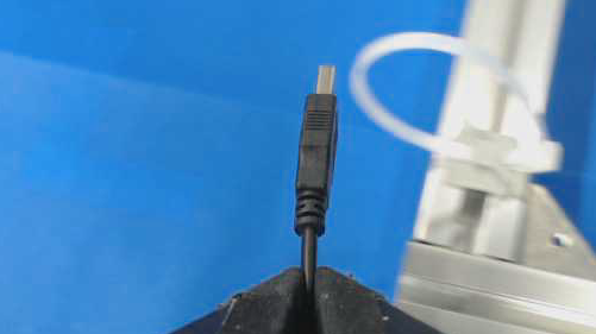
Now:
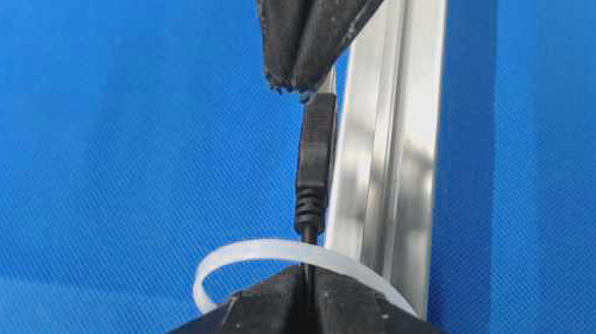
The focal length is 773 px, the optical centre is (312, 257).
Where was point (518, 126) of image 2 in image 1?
out of view
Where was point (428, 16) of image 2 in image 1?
out of view
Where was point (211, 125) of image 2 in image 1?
out of view
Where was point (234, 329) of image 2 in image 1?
on the gripper
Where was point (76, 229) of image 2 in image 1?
[233, 60]
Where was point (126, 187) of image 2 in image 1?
[277, 29]
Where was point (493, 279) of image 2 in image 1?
[594, 131]
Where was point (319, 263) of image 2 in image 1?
moved
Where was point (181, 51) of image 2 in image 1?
out of view
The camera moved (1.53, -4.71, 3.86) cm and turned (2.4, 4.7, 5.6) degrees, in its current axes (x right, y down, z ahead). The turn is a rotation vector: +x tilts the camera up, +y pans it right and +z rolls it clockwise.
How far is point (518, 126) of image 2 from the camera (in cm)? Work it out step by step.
Match in image 1: out of view, so can't triangulate
Estimated depth ≈ 26.2 cm
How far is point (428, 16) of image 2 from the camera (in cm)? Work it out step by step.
Match in image 1: out of view, so can't triangulate
Estimated depth ≈ 24.6 cm
